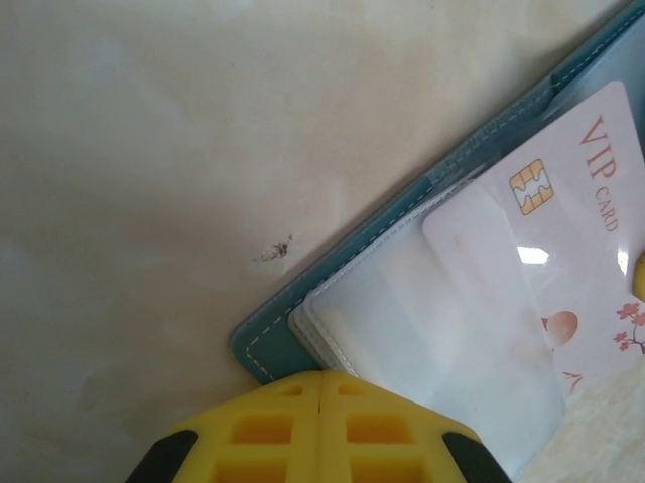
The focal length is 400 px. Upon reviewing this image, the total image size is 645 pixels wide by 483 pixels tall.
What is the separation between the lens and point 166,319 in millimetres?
75

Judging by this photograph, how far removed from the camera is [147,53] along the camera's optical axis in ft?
0.202

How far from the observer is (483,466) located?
0.055 metres

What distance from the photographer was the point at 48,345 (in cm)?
6.7

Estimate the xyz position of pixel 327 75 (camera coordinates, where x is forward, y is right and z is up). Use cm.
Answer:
(7.6, 0.2, 3.2)

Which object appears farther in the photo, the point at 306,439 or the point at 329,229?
the point at 329,229

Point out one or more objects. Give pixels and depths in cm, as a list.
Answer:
- white credit card (590, 191): 9.6 cm

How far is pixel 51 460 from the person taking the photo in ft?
0.236

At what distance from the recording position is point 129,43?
0.197 feet

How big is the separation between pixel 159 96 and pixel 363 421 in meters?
0.066

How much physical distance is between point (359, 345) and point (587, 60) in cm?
9.6

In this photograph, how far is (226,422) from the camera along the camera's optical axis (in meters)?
0.067

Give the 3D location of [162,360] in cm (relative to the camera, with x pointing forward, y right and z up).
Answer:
(7.7, -3.0, -2.3)

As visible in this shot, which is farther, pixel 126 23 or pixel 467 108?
pixel 467 108

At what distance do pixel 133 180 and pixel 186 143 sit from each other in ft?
0.036

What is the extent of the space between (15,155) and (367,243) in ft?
0.212

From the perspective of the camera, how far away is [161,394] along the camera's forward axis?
0.078 metres
